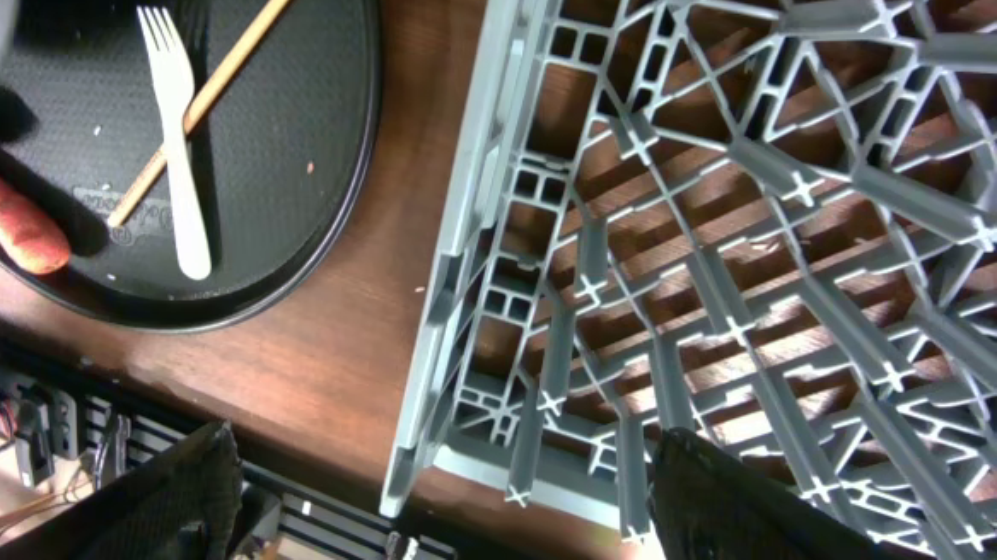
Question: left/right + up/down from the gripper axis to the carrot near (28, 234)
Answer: Left 27.3 cm and down 6.6 cm.

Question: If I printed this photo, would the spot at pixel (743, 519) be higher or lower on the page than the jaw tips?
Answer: Lower.

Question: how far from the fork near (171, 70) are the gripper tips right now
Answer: 30.2 cm.

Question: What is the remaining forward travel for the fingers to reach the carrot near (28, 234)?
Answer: 25.5 cm.

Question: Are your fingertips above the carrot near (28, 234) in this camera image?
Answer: No.

